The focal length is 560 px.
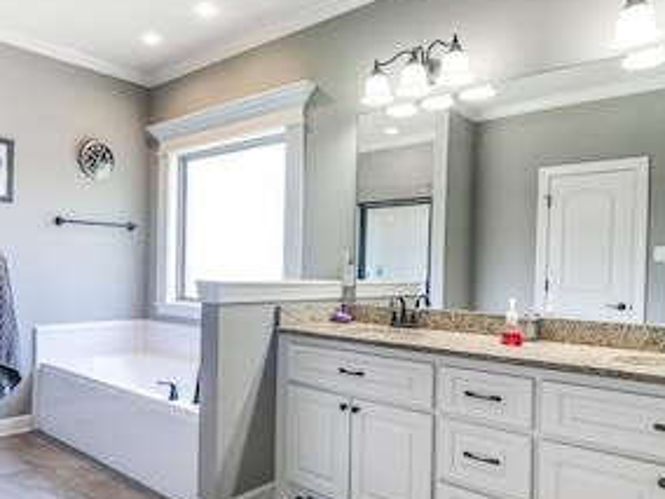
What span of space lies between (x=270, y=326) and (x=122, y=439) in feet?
3.59

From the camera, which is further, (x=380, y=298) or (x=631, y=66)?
(x=380, y=298)

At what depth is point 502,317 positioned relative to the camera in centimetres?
270

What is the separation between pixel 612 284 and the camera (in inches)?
97.0

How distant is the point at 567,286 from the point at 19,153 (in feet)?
10.9

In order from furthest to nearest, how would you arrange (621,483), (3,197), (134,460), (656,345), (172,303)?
(172,303)
(3,197)
(134,460)
(656,345)
(621,483)

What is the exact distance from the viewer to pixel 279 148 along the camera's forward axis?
3.83 metres

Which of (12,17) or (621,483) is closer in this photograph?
(621,483)

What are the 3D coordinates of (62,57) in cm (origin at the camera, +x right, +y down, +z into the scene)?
(-194, -136, 378)

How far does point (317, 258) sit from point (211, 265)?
3.82 ft

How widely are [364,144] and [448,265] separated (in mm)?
860

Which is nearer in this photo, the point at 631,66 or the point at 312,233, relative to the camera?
the point at 631,66

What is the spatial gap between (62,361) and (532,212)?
310cm

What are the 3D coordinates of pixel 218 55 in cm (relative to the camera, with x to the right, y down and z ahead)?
(-84, -135, 391)

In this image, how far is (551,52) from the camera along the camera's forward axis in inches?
106

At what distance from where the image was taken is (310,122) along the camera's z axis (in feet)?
11.5

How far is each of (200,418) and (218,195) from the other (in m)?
2.10

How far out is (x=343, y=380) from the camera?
2.47 meters

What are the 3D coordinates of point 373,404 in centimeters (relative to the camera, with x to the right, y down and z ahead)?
(14, 65, 236)

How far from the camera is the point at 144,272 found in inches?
173

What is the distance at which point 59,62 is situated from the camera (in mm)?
3779

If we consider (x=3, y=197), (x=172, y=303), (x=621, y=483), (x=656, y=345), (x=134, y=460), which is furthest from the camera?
(x=172, y=303)

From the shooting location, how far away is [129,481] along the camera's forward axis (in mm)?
2810
